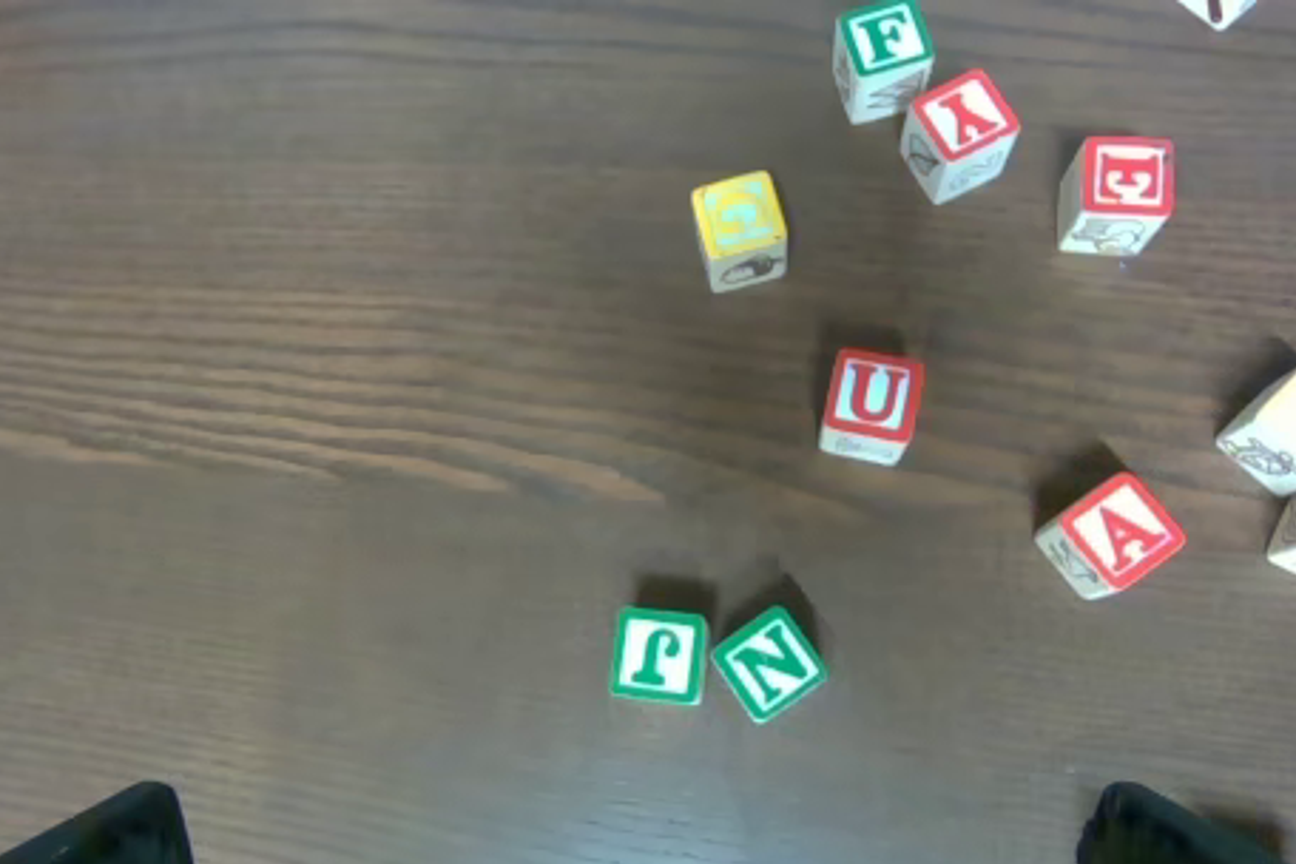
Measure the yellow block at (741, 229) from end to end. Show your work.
Actual size ≈ 4.1 cm
Edges: (728, 177), (755, 285)
Size in the image = √((755 − 728)² + (285 − 177)²) = 111 px
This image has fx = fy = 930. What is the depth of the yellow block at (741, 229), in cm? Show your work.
Distance = focal length × actual size / size in the image = 930 × 4.1 / 111 = 34.4 cm
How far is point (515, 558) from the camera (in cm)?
36.0
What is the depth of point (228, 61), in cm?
43.0
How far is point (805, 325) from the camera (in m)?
0.362
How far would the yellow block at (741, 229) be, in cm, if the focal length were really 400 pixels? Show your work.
Distance = focal length × actual size / size in the image = 400 × 4.1 / 111 = 14.8 cm
